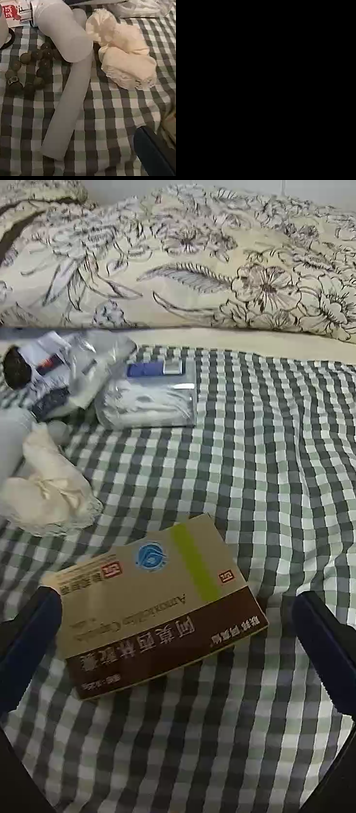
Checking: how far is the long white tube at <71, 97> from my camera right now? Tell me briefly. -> Somewhere near 18.1cm.
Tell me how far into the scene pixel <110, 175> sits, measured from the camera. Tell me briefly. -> Approximately 15.6cm.
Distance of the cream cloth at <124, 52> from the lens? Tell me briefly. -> Depth: 18.0cm.
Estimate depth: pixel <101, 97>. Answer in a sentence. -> I'd estimate 19.1cm.
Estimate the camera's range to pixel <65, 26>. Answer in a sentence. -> The camera is 18.6cm from pixel <65, 26>.
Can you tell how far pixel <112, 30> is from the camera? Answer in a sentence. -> That's 18.7cm.
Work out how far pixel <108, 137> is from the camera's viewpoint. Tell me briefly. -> Somewhere near 17.1cm.
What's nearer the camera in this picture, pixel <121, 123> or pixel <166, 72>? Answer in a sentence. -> Pixel <121, 123> is closer to the camera.
